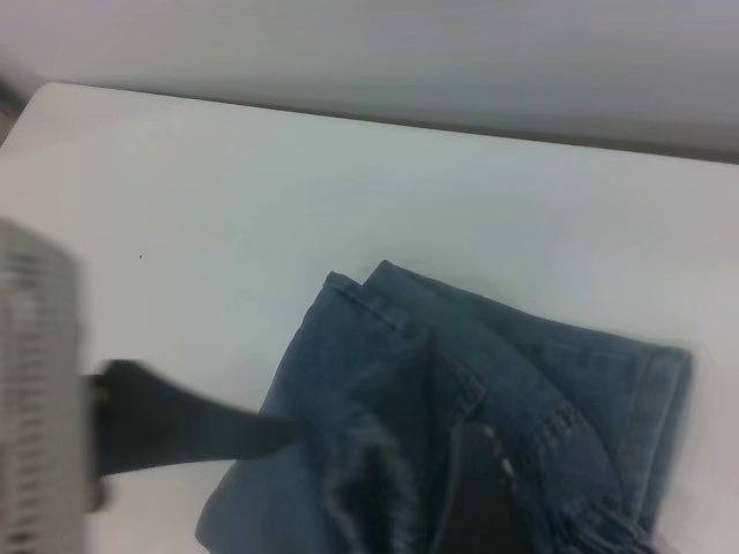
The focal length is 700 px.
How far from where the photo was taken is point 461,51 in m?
0.481

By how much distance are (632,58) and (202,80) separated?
16.32 inches

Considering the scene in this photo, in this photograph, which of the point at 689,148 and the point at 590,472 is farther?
the point at 689,148

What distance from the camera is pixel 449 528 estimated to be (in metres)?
0.091

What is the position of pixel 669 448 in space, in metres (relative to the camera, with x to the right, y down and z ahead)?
(0.159, 0.086, 0.367)

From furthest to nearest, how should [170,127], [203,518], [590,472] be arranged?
[170,127] → [203,518] → [590,472]

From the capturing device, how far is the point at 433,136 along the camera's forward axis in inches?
21.04

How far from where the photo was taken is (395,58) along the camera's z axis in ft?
1.703

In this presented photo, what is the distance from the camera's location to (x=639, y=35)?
0.403 meters

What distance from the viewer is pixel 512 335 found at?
1.410ft

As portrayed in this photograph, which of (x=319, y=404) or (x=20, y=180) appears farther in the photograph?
(x=20, y=180)

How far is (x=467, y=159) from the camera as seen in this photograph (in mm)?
510

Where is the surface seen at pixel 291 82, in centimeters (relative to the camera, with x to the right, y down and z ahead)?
(-6.3, -17.7, 61.8)

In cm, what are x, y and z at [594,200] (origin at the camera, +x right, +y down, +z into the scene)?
(14.7, -5.3, 44.9)

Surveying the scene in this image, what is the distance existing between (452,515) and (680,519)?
1.017 feet

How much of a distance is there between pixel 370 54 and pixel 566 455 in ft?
1.052

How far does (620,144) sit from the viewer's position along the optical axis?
20.47 inches

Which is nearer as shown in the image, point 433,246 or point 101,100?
point 433,246

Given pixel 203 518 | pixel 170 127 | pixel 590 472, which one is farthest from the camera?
pixel 170 127

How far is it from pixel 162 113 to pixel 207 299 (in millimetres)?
246

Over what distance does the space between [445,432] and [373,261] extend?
0.144 m

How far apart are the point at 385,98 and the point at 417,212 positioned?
126 mm

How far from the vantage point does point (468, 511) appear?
0.093 metres
